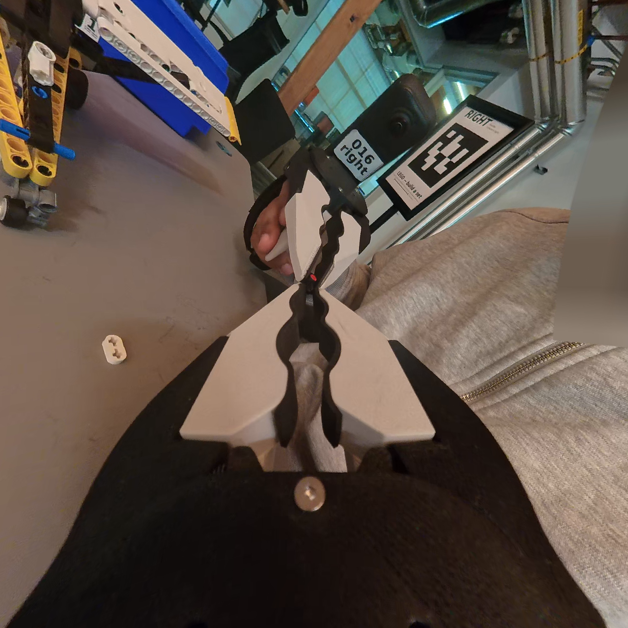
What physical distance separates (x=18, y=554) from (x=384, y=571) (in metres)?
0.114

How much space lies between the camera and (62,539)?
89 mm

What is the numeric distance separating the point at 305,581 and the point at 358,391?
1.67 inches

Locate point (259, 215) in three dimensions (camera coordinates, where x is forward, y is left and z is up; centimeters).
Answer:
(24.0, 5.0, 9.0)

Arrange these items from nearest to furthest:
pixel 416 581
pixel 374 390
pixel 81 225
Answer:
1. pixel 416 581
2. pixel 374 390
3. pixel 81 225

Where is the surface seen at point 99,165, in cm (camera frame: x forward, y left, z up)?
(21.5, 17.4, 12.1)

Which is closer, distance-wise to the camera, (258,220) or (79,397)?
(79,397)

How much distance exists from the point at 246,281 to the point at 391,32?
6.073 metres

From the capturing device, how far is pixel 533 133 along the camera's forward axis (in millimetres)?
2453

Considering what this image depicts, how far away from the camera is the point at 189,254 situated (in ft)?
0.764

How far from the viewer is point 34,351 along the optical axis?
0.113 meters

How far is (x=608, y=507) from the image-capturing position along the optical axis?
0.141m

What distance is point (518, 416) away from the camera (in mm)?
189

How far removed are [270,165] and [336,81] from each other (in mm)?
2322

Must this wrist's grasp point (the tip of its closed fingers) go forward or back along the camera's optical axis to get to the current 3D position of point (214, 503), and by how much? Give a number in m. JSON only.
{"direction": "back", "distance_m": 0.104}

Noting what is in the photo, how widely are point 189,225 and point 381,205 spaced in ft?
10.022

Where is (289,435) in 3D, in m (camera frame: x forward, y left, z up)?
(0.079, 0.007, -0.037)

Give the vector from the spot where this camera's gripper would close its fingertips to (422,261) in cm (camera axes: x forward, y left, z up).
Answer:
(17.8, -13.6, 5.2)

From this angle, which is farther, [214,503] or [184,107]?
[184,107]

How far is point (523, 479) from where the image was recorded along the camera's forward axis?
6.35 inches

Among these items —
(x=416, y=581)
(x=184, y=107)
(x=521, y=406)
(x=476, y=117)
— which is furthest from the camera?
(x=476, y=117)

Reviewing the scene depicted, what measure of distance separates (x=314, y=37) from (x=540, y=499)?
17.770 feet

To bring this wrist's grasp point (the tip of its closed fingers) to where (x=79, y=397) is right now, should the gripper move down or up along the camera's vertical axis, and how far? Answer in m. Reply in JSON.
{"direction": "down", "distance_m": 0.051}

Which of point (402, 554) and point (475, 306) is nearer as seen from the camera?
point (402, 554)

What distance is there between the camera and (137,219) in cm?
20.9

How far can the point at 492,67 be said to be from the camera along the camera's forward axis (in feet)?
8.431

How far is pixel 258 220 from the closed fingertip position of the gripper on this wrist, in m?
0.122
